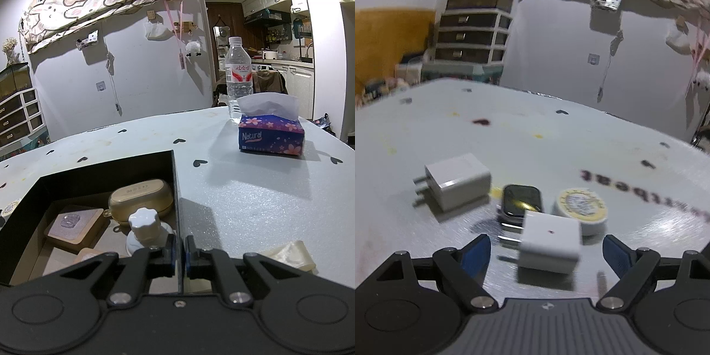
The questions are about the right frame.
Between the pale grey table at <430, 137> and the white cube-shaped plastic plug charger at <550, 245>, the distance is 24.0 cm.
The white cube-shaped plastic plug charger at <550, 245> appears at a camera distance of 14.1 cm.
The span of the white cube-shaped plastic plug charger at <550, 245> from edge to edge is 4.1 cm.
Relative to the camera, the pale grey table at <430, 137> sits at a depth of 27.5 cm.
